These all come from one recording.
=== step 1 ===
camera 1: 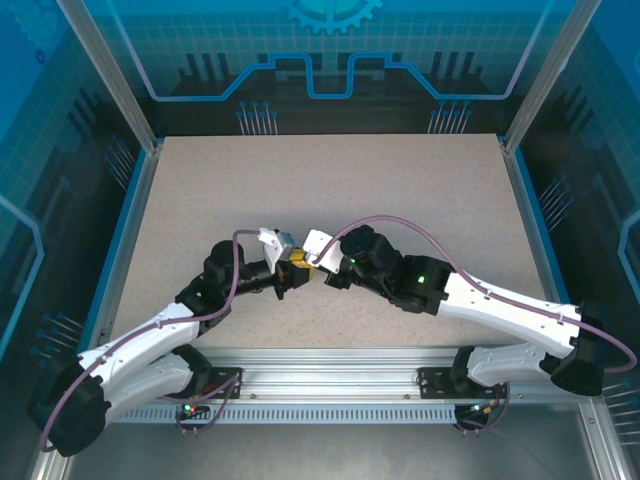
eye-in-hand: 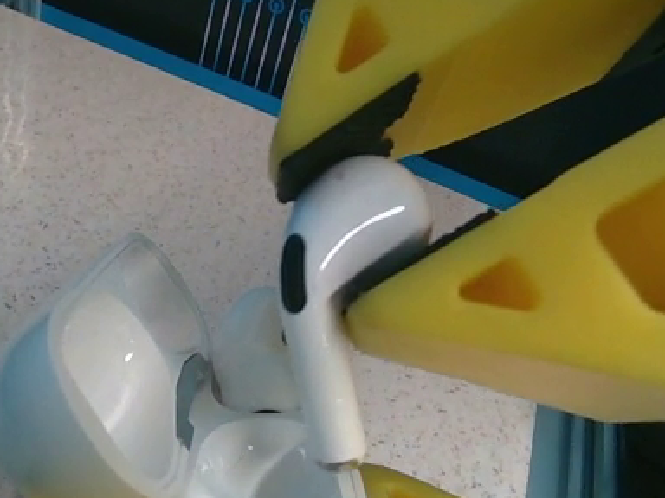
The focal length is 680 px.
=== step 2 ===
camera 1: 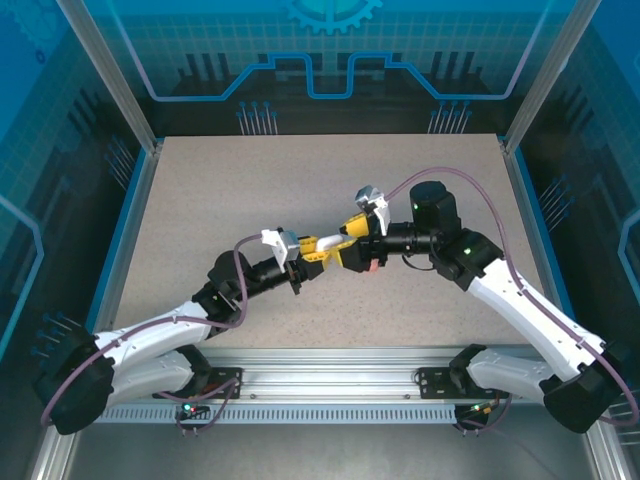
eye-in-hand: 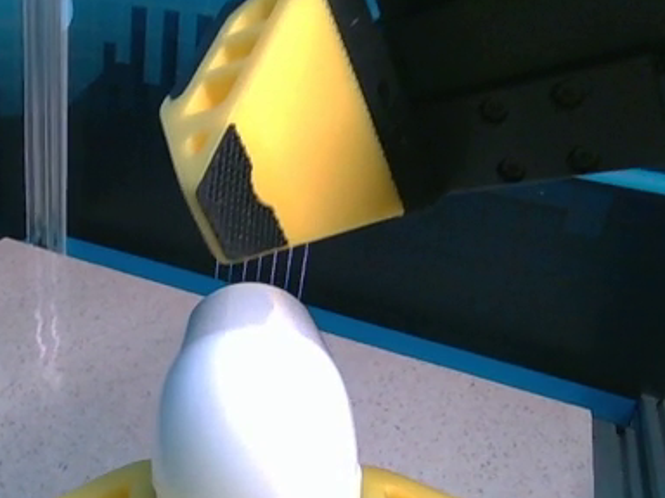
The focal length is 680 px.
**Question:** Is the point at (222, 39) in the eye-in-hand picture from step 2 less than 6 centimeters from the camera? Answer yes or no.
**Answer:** No

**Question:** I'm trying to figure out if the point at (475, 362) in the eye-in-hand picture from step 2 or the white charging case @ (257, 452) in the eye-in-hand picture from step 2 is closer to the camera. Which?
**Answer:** The white charging case @ (257, 452) in the eye-in-hand picture from step 2, it seems.

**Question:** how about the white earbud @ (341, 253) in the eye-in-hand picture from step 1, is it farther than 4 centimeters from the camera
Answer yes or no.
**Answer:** Yes

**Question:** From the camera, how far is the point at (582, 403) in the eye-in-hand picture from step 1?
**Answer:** I'd say 7.1 centimeters.

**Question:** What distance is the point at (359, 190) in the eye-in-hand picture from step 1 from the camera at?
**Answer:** The camera is 6.7 centimeters from the point at (359, 190) in the eye-in-hand picture from step 1.

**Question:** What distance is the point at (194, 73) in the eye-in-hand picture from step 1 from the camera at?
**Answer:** The camera is 76.9 centimeters from the point at (194, 73) in the eye-in-hand picture from step 1.

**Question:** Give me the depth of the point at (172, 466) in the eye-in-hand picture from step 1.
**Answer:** The depth is 6.4 centimeters.

